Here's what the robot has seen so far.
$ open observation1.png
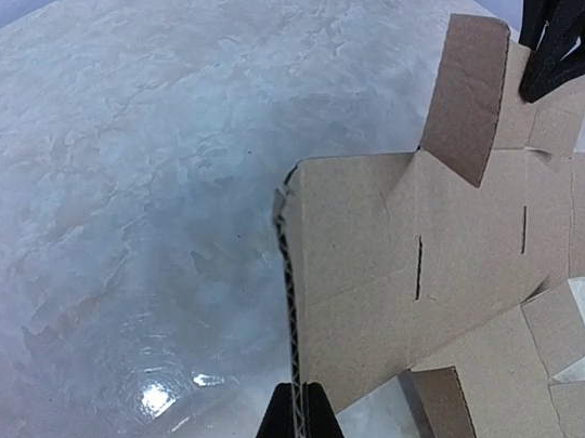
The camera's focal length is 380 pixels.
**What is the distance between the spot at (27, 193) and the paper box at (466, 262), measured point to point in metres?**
About 0.265 m, straight-line.

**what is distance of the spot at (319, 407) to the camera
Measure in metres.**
Maybe 0.080 m.

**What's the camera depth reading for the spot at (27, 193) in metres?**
It's 0.209 m away.

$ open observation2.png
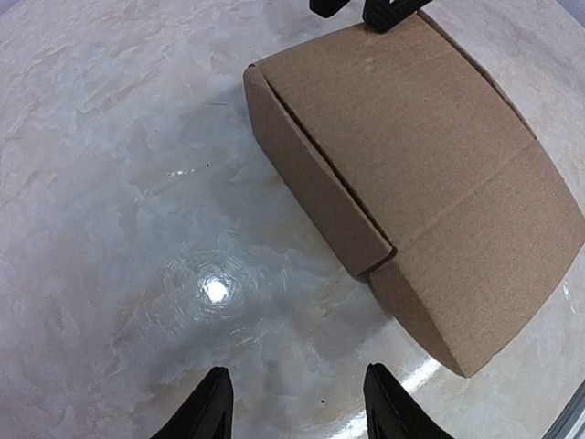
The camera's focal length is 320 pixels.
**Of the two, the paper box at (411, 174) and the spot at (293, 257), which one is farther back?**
The spot at (293, 257), I'd say.

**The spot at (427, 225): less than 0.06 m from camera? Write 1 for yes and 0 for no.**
0

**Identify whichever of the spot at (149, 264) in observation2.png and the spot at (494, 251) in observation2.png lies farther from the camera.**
The spot at (149, 264) in observation2.png is further away.

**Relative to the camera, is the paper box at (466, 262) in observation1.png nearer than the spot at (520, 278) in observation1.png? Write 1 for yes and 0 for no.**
1

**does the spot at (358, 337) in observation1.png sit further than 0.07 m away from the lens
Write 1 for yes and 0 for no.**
1

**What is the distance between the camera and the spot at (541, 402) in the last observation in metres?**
Estimated at 0.146 m.

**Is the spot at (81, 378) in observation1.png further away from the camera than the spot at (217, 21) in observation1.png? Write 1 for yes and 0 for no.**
0

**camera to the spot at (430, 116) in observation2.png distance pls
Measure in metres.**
Somewhere near 0.127 m.

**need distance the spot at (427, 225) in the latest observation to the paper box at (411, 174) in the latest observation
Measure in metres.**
About 0.021 m, straight-line.

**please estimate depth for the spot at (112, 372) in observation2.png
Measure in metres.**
Roughly 0.147 m from the viewpoint.

